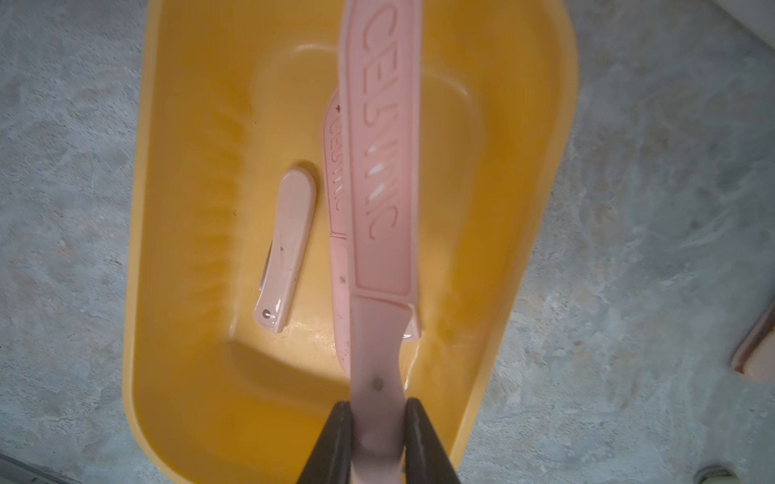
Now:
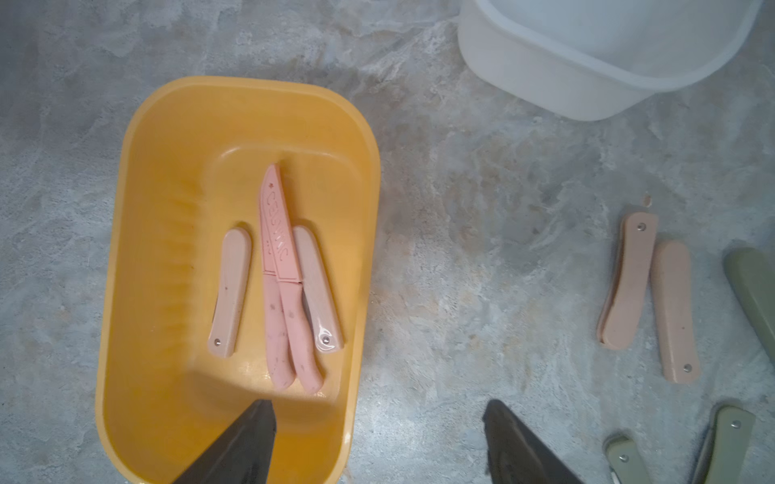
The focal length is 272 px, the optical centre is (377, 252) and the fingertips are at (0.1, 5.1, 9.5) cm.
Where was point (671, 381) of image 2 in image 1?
out of view
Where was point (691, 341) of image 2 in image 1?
out of view
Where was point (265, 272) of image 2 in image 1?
[332, 233]
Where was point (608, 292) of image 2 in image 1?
[763, 313]
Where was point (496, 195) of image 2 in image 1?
[657, 169]
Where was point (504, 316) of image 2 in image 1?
[623, 324]
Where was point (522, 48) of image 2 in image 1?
out of view
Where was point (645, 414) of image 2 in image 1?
[754, 450]
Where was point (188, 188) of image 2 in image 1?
[234, 100]
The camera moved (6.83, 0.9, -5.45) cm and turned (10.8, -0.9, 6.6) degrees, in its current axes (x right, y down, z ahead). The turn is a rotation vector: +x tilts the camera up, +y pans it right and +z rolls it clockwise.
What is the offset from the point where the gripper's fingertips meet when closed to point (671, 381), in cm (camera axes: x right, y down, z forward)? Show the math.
Same point in image 1: out of view, so can't triangulate
Depth by eye ≈ 20.6 cm
Right of the camera ≈ 22.4 cm
Down from the camera ≈ 9.0 cm
Offset = (right, down, depth) − fingertips = (22.4, 9.0, 20.6) − (0.1, 5.1, 9.5) = (22.3, 3.9, 11.1) cm
If I closed now, would that point be between the fingertips? no
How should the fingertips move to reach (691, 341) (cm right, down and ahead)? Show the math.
Same point in image 1: out of view, so can't triangulate
Depth by eye ≈ 20.3 cm
Right of the camera ≈ 23.6 cm
Down from the camera ≈ 6.1 cm
Offset = (right, down, depth) − fingertips = (23.6, 6.1, 20.3) − (0.1, 5.1, 9.5) = (23.5, 1.0, 10.8) cm
If I closed now, would that point be between the fingertips? no
